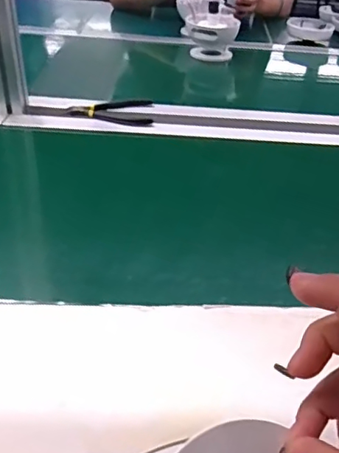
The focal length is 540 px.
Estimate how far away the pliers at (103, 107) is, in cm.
88.5
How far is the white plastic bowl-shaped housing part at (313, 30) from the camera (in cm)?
141.1
